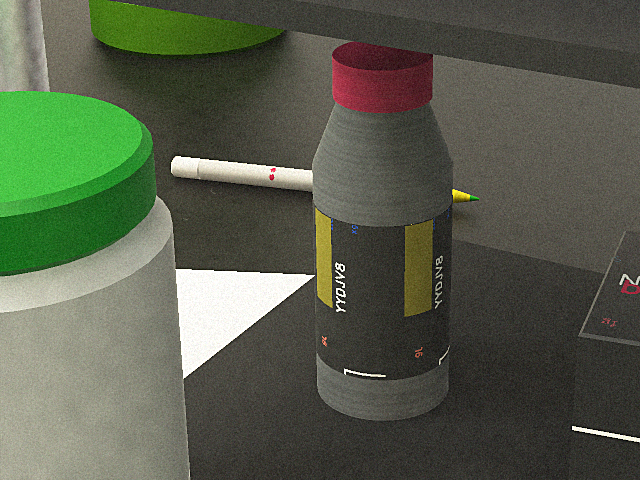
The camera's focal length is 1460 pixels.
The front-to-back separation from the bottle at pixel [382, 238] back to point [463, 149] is 25.0 cm.
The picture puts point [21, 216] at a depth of 26.7 cm.
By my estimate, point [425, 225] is 43.9 cm from the camera.
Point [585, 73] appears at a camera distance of 30.0 cm.
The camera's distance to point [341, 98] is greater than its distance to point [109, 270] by 15.1 cm.
